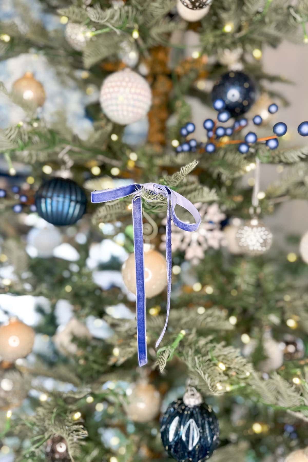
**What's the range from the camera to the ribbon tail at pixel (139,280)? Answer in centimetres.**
67.7 cm.

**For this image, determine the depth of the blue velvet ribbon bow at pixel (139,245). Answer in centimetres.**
67.2 cm.

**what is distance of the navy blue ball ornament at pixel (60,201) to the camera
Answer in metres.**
0.832 m.

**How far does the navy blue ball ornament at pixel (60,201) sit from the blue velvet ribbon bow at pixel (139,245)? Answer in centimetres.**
21.5 cm.

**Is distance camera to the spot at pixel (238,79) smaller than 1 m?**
Yes.

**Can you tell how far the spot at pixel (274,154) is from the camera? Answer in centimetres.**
80.9 cm.

